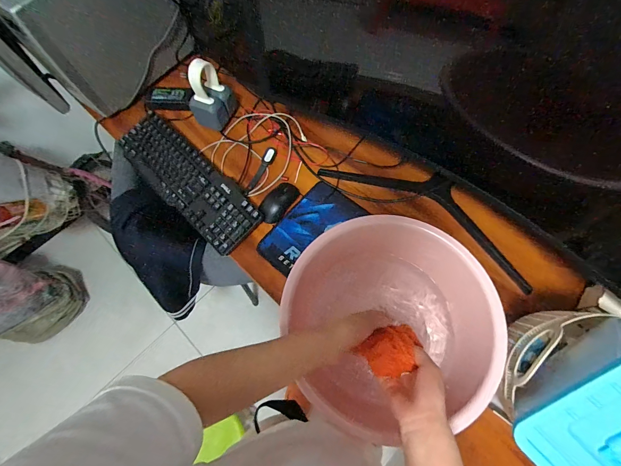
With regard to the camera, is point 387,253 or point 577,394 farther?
point 387,253

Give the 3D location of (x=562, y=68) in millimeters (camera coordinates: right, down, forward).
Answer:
(464, -302, 576)

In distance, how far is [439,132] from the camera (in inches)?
29.39

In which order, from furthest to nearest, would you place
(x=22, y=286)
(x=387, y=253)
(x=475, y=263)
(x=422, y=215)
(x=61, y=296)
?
(x=61, y=296)
(x=22, y=286)
(x=422, y=215)
(x=387, y=253)
(x=475, y=263)

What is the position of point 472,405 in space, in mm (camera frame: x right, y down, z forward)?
(233, 249, 451)

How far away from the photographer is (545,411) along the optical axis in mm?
400

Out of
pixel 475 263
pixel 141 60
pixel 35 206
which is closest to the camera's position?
pixel 475 263

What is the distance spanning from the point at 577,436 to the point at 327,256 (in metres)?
0.41

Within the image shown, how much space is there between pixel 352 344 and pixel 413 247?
0.23m

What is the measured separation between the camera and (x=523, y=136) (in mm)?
647

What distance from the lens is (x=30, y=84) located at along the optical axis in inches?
30.84

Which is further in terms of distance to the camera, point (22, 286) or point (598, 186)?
point (22, 286)

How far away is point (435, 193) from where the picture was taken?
2.443 feet

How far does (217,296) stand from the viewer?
1556 mm

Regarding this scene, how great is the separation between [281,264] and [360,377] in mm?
284

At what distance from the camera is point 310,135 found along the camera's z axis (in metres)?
0.83

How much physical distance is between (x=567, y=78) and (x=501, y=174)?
19.8 centimetres

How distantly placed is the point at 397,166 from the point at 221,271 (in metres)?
0.58

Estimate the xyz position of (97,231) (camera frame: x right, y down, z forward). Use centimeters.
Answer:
(-126.4, -1.1, 185.8)

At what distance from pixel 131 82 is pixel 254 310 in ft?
3.70

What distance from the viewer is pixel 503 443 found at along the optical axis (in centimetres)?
54.3

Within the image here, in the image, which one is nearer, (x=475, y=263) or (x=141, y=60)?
(x=475, y=263)

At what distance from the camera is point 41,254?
182.5 centimetres
